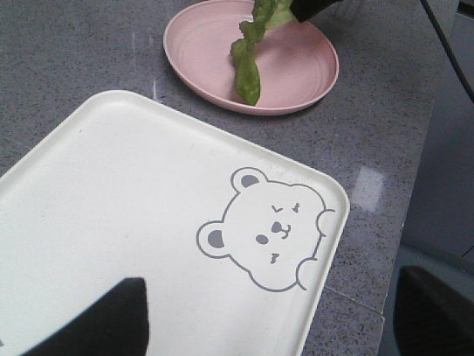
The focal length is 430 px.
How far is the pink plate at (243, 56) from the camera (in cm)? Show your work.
Real size ≈ 19.3 cm
Opposite edges: (167, 28), (330, 88)
Apparent size = √((330 − 167)² + (88 − 28)²) = 174 px
Depth = focal length × real size ÷ apparent size = 430 × 19.3 ÷ 174 = 47.7 cm
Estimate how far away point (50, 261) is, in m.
0.324
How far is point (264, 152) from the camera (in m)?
0.415
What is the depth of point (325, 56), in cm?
52.1
